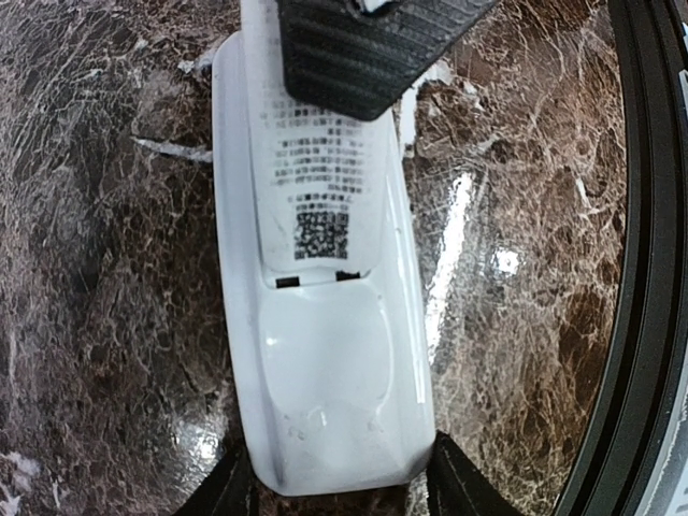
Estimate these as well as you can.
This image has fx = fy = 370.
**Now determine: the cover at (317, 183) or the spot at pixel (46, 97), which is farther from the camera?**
The spot at pixel (46, 97)

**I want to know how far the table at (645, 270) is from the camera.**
0.114 metres

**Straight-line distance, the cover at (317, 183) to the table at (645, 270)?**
0.140 metres

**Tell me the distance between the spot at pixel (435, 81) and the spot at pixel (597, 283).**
0.093 metres

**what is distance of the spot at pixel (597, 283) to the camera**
0.111 metres

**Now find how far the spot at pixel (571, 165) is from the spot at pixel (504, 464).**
0.109 metres

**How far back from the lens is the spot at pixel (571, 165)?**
0.115 metres

